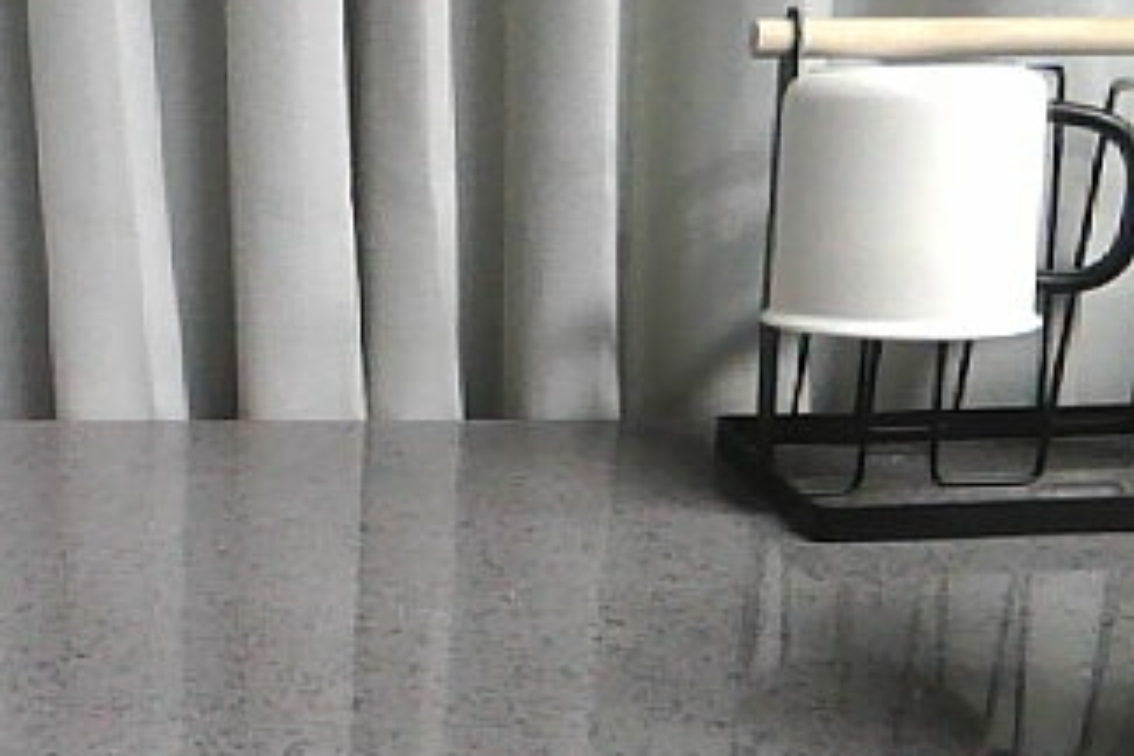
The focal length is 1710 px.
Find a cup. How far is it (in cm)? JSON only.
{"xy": [911, 162], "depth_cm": 57.0}
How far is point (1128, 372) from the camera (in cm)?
74.5
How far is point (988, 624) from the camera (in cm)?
54.6
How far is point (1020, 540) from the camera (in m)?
0.625
